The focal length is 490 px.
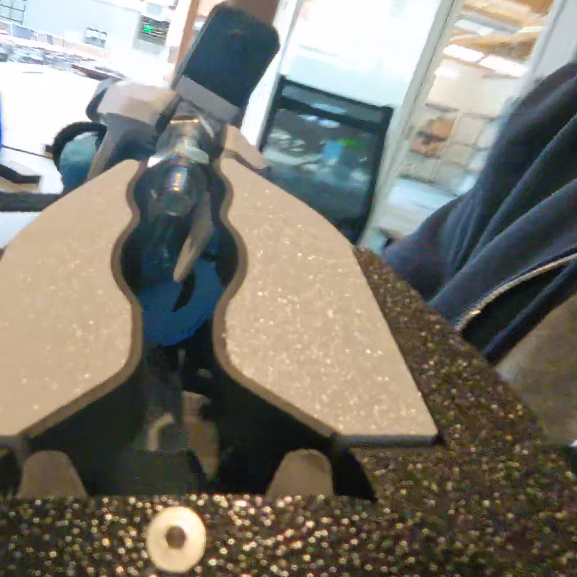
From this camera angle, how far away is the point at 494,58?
14.115 ft

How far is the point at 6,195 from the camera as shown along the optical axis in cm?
18.1

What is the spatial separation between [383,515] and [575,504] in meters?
0.02

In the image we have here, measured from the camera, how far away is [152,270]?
22.6 cm

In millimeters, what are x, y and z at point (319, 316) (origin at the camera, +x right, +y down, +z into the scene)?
(4, 4, 84)

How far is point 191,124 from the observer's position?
14.0 centimetres

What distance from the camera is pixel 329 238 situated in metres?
0.10

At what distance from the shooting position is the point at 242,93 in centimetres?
26.9

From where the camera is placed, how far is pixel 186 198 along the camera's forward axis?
0.13 m

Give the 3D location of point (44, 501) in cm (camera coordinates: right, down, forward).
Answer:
(-2.7, 2.2, 5.2)

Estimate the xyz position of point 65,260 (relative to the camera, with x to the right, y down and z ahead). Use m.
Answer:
(-0.041, -0.005, 0.083)

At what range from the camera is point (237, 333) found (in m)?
0.08

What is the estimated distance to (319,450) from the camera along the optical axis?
6.9 centimetres
